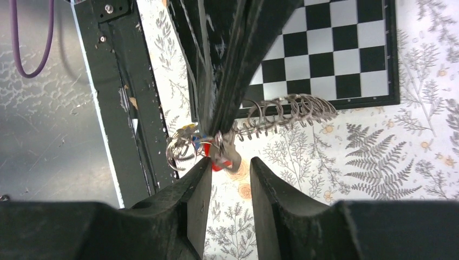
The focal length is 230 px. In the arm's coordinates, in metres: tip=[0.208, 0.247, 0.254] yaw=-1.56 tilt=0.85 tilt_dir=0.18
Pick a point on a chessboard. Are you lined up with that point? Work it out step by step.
Chessboard: at (335, 49)
Going straight down, the gripper lands at: (259, 137)
Offset right in the image ≈ 0.114 m
Offset up in the image ≈ 0.132 m
Image right, in the arm's axes = (cos(yaw), sin(yaw)) = (cos(-1.56), sin(-1.56)) = (0.011, -1.000)
Image up, in the arm's axes = (-sin(yaw), cos(yaw)) = (1.000, 0.011)
Move = offset right × image right + offset up × image up = 0.114 × (0.011, -1.000) + 0.132 × (1.000, 0.011) = (0.133, -0.113) m
Goal = tip + move = (0.208, 0.247) + (0.133, -0.113) = (0.341, 0.134) m
Length of the move = √(0.133² + (-0.113)²) = 0.175 m
Lined up (within 0.02 m)? 0.175 ≥ 0.02, so no
